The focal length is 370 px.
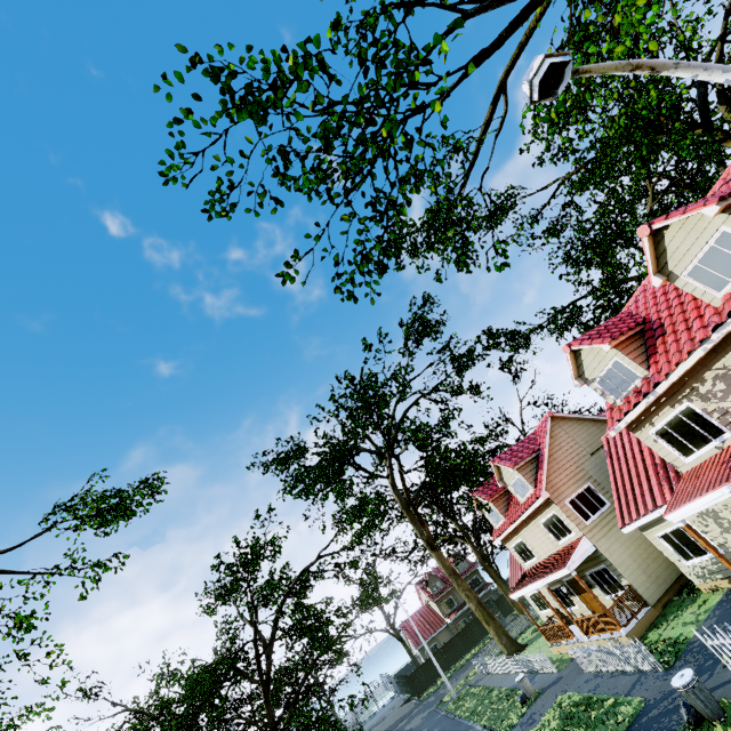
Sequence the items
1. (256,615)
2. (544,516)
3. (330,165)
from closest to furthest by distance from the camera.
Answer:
1. (330,165)
2. (256,615)
3. (544,516)

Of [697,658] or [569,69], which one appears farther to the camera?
[697,658]

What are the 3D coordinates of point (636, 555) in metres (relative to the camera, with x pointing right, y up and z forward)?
(13.01, -9.12, 17.53)

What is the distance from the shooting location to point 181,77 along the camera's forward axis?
5590 mm

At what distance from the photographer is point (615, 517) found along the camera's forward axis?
18.7 m

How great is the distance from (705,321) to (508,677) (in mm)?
25561

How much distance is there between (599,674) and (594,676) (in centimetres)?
25

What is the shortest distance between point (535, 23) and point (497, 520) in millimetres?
25227

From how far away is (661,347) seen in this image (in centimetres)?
1198

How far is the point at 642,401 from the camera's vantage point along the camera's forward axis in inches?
487

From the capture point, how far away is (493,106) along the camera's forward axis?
12.3m

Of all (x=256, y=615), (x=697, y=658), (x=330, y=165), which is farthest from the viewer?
(x=256, y=615)

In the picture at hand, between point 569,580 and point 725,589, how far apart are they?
803cm

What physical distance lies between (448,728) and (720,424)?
86.8 feet

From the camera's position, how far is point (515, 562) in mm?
27922

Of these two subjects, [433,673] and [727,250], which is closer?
[727,250]

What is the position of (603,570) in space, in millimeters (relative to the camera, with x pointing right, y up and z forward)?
(11718, -10088, 17984)

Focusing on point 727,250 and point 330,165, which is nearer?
point 330,165

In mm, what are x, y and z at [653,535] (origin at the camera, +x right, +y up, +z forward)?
(12397, -7291, 15711)

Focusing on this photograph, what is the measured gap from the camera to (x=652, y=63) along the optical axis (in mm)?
4168

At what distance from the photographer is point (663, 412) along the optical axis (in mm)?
12422

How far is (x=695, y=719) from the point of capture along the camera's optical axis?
9102mm

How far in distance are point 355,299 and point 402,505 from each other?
3064 centimetres
